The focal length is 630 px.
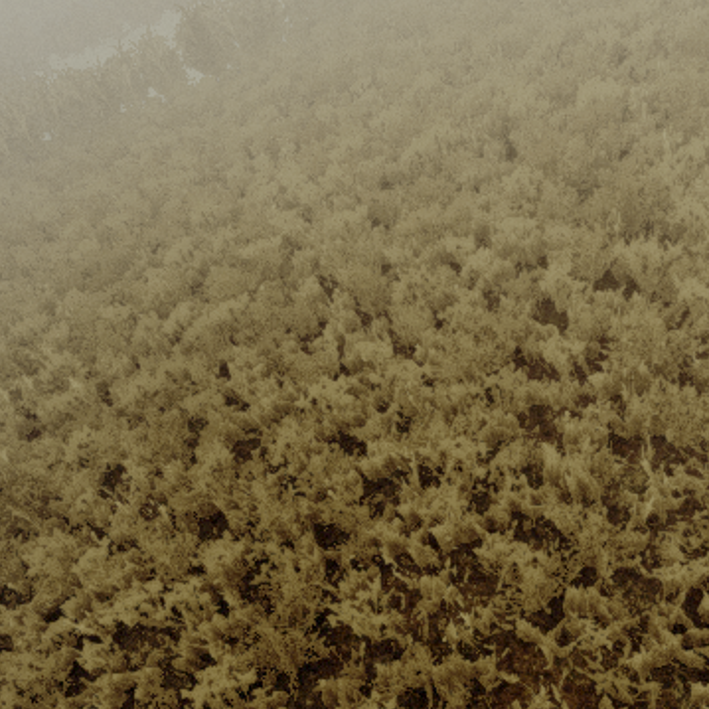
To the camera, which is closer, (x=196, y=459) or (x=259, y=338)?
(x=196, y=459)

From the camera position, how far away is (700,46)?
379 inches

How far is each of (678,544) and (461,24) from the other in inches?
492

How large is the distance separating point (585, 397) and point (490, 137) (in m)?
5.80

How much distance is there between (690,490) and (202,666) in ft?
14.5

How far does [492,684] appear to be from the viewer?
4.53m

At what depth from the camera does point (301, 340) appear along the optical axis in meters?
8.47

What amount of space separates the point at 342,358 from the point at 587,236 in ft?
9.65

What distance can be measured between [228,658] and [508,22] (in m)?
12.5

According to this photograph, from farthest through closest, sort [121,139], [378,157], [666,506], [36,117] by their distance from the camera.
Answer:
[36,117], [121,139], [378,157], [666,506]

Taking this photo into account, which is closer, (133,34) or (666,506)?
(666,506)

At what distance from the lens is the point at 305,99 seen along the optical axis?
598 inches

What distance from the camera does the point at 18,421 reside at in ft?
29.1

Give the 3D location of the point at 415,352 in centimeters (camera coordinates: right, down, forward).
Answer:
(67, 0, 714)

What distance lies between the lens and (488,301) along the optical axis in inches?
307

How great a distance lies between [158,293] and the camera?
9.76 metres

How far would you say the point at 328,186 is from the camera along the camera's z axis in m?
10.3

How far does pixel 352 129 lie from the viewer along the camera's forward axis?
37.4ft

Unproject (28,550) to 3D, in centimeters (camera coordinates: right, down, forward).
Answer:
(-365, 219, 669)

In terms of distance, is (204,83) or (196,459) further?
(204,83)

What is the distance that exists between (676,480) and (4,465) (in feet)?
25.3

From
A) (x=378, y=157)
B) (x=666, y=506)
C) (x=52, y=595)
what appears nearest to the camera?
(x=666, y=506)

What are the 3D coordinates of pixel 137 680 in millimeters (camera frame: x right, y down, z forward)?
(-1924, 2884, 5238)
